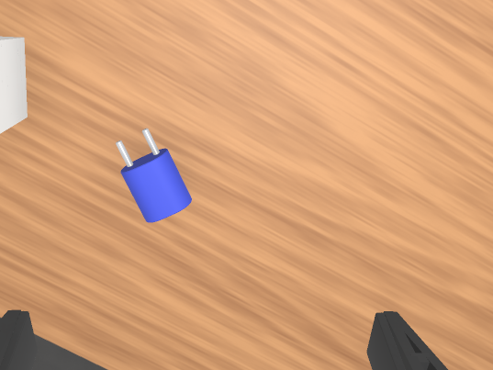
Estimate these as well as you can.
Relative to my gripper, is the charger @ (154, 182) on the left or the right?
left
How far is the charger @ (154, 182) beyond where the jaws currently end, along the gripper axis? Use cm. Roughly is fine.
19 cm
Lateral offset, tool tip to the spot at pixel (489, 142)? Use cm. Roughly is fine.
right by 19 cm
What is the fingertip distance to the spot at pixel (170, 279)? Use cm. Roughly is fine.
25 cm
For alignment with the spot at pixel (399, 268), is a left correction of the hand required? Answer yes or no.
no
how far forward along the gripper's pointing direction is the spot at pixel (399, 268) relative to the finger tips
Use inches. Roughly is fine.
8 in
